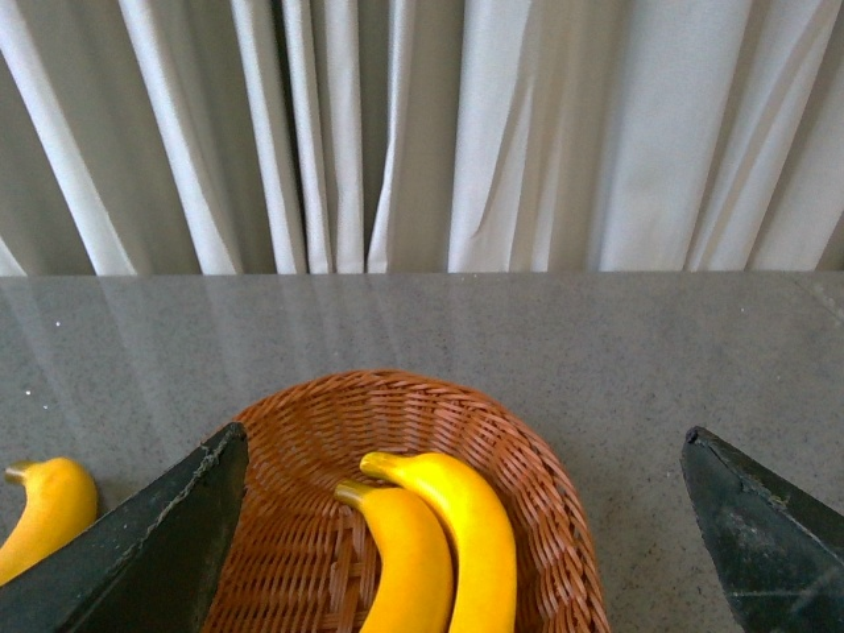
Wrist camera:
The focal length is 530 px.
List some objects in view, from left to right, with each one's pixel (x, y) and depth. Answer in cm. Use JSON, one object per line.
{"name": "yellow banana", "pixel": [61, 495], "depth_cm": 33.7}
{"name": "white curtain", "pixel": [140, 136], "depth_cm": 59.5}
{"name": "brown wicker basket", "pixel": [300, 561], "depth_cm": 32.0}
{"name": "yellow banana", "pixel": [414, 594], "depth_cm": 25.6}
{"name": "yellow banana", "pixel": [479, 528], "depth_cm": 28.9}

